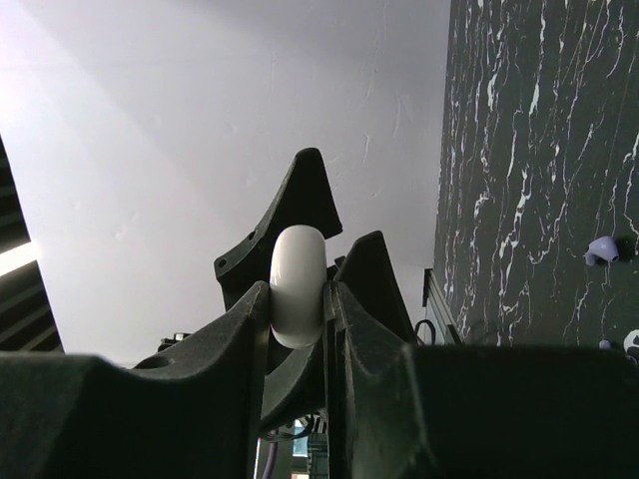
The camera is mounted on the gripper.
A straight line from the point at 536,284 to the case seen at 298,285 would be 301 millimetres long.
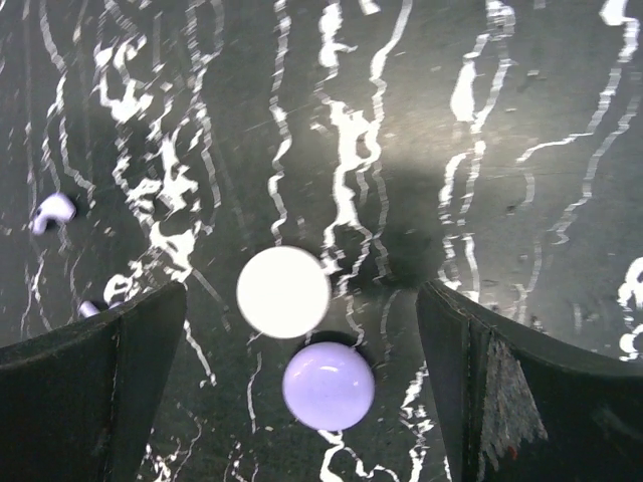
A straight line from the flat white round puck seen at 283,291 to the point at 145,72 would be 142 millimetres long.
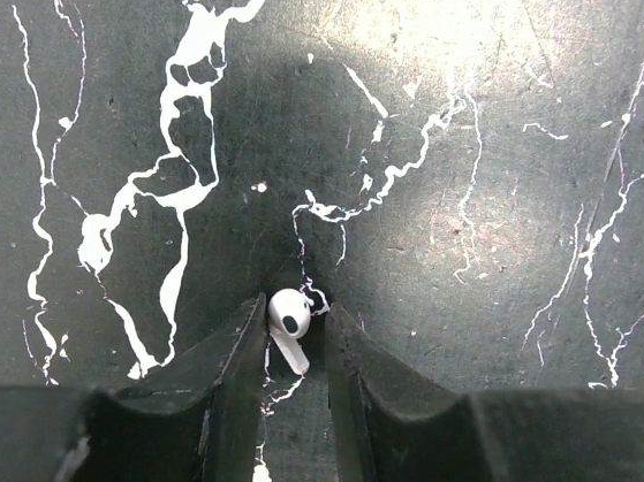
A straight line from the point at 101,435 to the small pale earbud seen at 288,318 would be 114 millimetres long.
